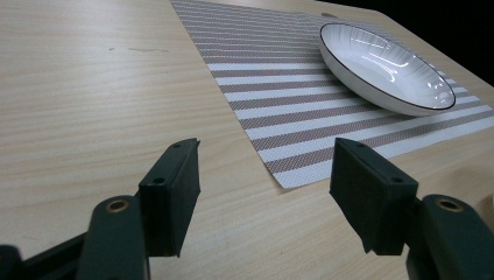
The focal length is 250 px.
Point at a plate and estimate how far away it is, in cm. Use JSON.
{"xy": [378, 68], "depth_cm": 36.8}
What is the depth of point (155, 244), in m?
0.07
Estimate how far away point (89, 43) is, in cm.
22.1
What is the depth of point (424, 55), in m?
0.50
